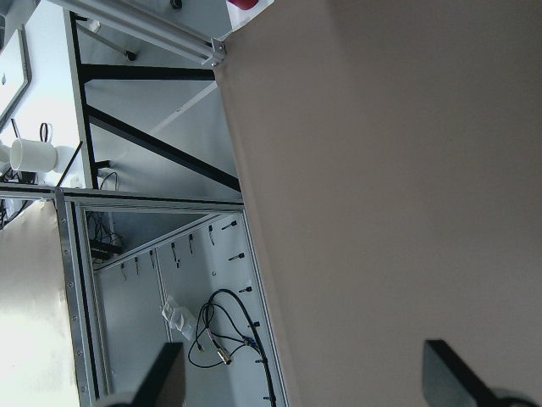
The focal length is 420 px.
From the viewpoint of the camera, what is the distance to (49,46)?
3.688ft

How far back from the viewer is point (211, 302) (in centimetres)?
149.2

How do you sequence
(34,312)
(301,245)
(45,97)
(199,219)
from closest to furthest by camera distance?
(301,245)
(34,312)
(45,97)
(199,219)

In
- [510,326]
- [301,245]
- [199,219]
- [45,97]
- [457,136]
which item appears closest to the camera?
[510,326]

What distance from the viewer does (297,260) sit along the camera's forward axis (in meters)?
0.500

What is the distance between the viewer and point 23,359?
0.941m

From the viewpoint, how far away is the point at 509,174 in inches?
14.33

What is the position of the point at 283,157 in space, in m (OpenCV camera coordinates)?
(-0.030, -0.057, 0.517)

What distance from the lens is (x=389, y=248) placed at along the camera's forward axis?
1.412 feet

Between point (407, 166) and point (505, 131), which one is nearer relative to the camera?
point (505, 131)

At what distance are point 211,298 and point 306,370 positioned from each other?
1.083m

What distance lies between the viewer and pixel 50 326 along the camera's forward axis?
34.26 inches

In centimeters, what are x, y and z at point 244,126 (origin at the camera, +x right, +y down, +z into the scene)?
(-8.4, -10.2, 55.5)

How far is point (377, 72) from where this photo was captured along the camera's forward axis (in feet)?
1.443

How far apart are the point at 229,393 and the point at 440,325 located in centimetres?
121.5

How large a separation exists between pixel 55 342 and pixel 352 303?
2.350 feet

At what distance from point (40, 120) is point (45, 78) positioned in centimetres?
11.7

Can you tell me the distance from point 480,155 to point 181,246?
1416 millimetres

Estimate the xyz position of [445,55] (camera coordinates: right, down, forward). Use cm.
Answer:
(13.3, -14.1, 39.7)

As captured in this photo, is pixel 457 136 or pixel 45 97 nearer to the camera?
pixel 457 136

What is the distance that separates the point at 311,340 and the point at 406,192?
201 millimetres

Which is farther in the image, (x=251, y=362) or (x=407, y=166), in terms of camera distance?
(x=251, y=362)

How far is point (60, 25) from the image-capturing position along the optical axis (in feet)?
3.573
